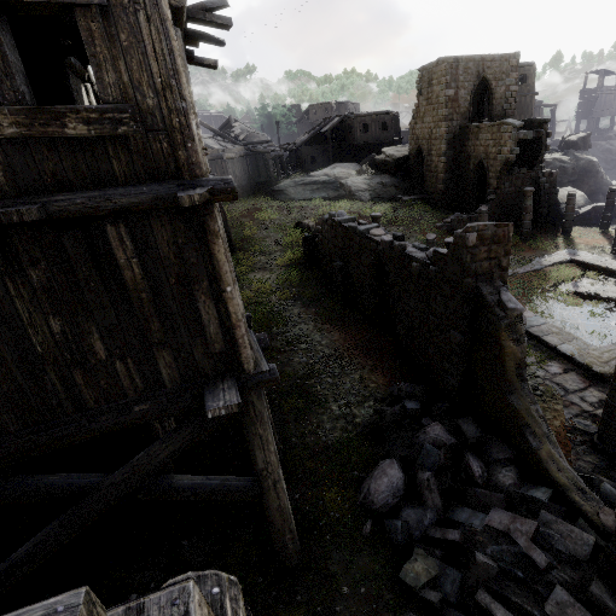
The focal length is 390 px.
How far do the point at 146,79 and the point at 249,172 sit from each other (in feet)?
109

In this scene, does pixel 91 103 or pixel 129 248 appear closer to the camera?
pixel 129 248

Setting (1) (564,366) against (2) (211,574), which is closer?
(2) (211,574)

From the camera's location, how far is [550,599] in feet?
19.9

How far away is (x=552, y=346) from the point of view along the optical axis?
13.5 metres

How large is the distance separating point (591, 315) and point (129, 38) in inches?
725

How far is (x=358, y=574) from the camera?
7.41 meters

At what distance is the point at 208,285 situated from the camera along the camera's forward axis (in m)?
5.31

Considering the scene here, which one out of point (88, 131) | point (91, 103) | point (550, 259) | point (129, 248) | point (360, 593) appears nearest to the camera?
point (88, 131)

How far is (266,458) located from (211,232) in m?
3.72

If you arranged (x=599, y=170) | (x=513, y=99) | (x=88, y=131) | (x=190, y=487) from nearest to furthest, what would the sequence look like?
(x=88, y=131) → (x=190, y=487) → (x=513, y=99) → (x=599, y=170)

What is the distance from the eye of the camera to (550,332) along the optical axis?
14.2m

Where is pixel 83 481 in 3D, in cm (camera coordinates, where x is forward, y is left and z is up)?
(598, 323, -248)

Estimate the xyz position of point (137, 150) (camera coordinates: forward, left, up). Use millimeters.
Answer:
(4583, 1993, 1866)

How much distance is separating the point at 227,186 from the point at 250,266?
1845cm

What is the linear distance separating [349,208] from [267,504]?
2468cm

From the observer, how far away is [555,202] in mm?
26390

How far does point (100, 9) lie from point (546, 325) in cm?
1622

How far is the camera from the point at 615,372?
879 centimetres

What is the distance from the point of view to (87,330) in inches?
201

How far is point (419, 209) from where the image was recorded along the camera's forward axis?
92.6ft

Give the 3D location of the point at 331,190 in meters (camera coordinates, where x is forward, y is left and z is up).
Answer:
(33.88, -2.15, 10.61)

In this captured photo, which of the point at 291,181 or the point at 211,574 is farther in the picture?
the point at 291,181
